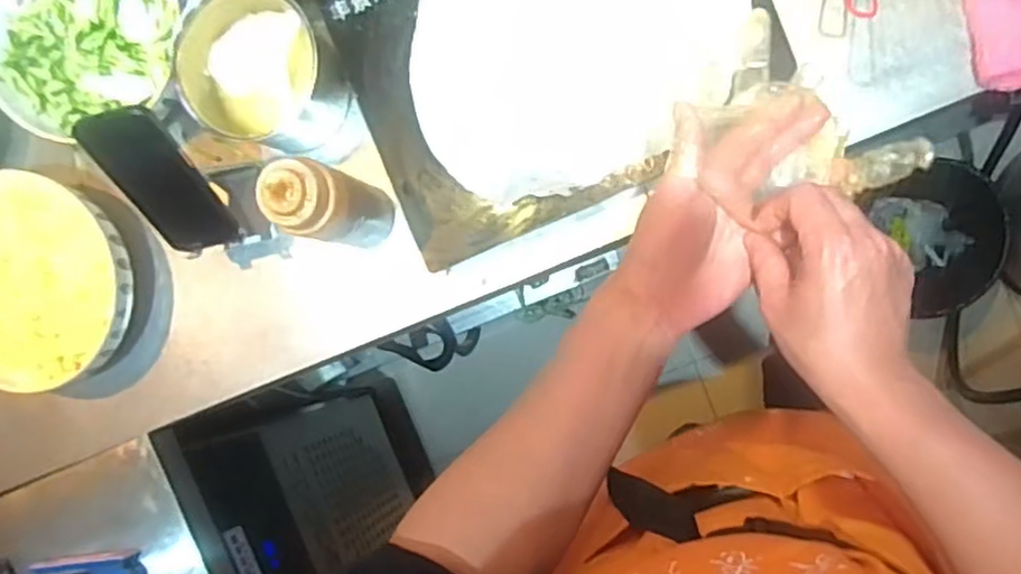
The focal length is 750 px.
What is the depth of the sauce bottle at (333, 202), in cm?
68.9
